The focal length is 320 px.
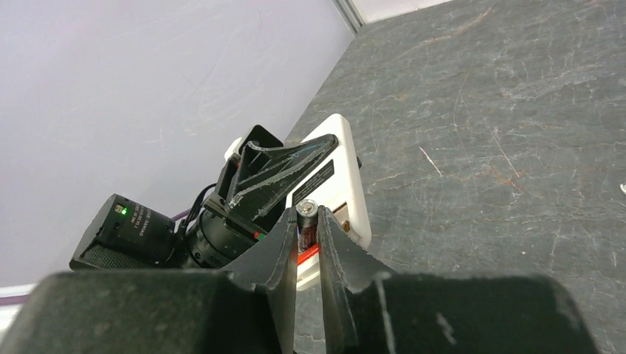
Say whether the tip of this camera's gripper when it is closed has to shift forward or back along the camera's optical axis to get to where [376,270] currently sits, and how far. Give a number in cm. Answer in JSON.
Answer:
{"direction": "back", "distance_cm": 7.2}

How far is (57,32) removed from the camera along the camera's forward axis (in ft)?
1.65

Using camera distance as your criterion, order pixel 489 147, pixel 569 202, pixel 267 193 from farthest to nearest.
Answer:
pixel 489 147 → pixel 569 202 → pixel 267 193

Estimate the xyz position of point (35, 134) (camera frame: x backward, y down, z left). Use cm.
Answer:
(-50.4, -6.8, 44.1)

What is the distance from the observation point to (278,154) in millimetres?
249

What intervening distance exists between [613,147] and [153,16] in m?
0.70

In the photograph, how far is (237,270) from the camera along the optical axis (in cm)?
7.7

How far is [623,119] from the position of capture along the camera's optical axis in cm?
33.1

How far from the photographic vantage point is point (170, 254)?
27.1 centimetres

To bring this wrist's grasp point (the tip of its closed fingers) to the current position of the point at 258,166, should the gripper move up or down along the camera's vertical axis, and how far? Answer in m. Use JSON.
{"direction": "up", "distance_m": 0.027}

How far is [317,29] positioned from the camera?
806 millimetres

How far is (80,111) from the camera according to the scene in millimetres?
535

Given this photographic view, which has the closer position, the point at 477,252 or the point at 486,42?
the point at 477,252

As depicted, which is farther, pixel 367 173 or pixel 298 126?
pixel 298 126

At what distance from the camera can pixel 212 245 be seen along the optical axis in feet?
0.85

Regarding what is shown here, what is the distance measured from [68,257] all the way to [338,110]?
0.57m

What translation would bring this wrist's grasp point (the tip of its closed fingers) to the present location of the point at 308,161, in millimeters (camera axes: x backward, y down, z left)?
(-53, -28, 1)

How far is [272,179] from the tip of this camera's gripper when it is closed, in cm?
6.7

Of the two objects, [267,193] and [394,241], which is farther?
[394,241]

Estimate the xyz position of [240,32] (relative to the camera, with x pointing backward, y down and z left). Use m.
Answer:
(-0.684, -0.312, 0.153)

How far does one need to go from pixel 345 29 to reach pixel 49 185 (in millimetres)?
749

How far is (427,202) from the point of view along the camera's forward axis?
416 millimetres

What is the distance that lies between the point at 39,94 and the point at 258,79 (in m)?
0.40

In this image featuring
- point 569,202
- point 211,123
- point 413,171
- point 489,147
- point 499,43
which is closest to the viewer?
point 569,202

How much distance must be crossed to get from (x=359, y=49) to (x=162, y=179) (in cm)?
53.8

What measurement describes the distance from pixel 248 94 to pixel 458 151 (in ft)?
1.54

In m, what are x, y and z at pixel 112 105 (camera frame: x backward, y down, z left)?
(-0.561, -0.129, 0.353)
